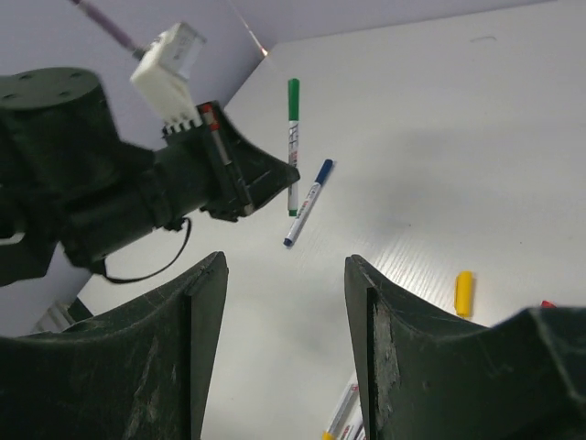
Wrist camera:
Suppose the picture is mirrored left-to-right. Is the yellow cap near (462, 302) then to the left or right of the green cap near (294, 110)? Answer: Left.
Which gripper side, left or right, should face away from the yellow cap near (462, 302) for a sideways push, as the camera sees it? Answer: Left.
Rotating the picture 90 degrees counterclockwise, which would sit farther right, the yellow cap near (462, 302) or the green cap near (294, 110)? Answer: The yellow cap.
